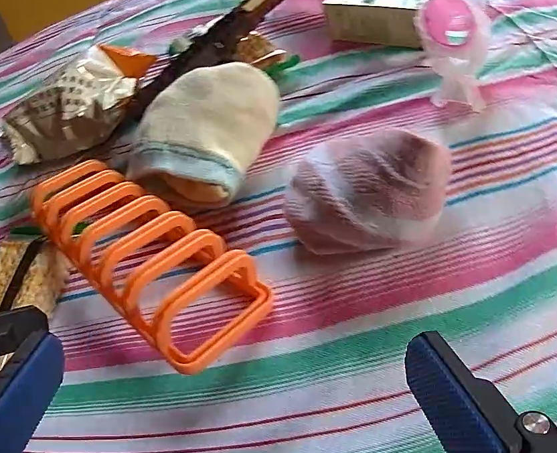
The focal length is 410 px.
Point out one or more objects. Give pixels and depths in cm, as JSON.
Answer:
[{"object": "pink sock", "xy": [369, 190], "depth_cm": 13.6}, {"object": "pink roller", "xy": [452, 29], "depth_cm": 15.8}]

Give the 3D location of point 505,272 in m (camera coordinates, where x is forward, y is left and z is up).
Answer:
(0.146, -0.091, -0.019)

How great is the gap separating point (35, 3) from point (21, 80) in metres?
0.710

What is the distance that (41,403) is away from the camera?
87 millimetres

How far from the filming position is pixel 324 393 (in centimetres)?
13.6

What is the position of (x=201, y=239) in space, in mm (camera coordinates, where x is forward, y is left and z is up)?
(154, 29, -5)

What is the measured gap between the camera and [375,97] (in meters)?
0.219

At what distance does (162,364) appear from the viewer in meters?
0.155

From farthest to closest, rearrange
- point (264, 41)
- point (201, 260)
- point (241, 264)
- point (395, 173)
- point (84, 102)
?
point (264, 41)
point (84, 102)
point (201, 260)
point (241, 264)
point (395, 173)

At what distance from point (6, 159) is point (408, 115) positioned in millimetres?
301

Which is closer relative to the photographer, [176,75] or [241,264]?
[241,264]

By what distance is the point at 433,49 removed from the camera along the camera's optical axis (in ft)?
0.555

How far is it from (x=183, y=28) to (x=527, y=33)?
10.80 inches

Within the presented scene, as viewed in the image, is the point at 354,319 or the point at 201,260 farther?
the point at 201,260

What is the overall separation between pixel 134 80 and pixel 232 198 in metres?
0.121

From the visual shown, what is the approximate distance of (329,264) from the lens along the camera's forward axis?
167 mm

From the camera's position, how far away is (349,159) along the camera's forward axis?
0.476 feet

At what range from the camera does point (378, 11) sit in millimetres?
230
